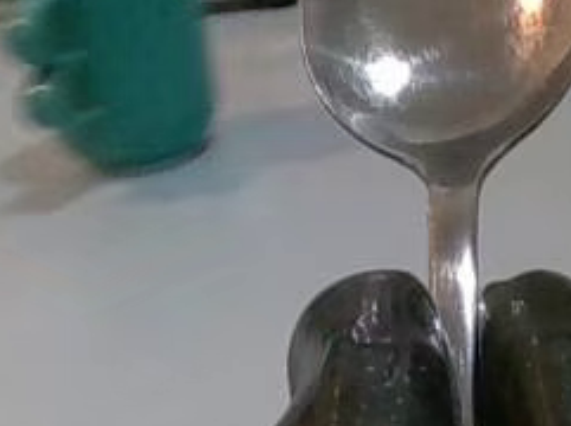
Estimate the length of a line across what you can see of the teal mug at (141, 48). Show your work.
Physical span ≈ 7.3 cm
Endpoints: (30, 63), (204, 41)
Apparent span = sqrt((204 - 30)^2 + (63 - 41)^2) = 175 px
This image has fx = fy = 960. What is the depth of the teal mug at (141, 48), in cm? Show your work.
Distance = focal length * physical span / apparent span = 960 * 7.3 / 175 = 40.0 cm
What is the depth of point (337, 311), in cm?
9.2
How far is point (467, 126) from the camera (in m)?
0.12
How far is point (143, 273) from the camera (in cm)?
33.7
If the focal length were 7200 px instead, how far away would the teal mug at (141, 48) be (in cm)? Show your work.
Distance = focal length * physical span / apparent span = 7200 * 7.3 / 175 = 300.3 cm
